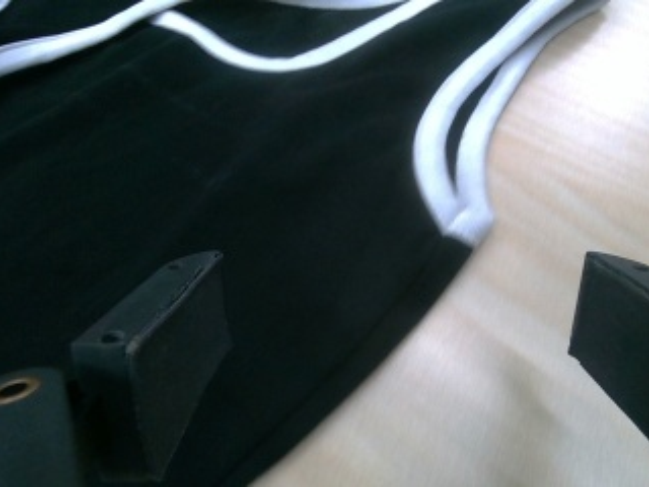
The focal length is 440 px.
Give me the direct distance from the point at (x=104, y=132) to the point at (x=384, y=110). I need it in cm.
around 11.3 cm

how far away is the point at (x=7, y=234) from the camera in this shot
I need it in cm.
around 16.7 cm

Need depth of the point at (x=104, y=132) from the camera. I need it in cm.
around 18.5 cm

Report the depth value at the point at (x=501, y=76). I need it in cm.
around 17.6 cm

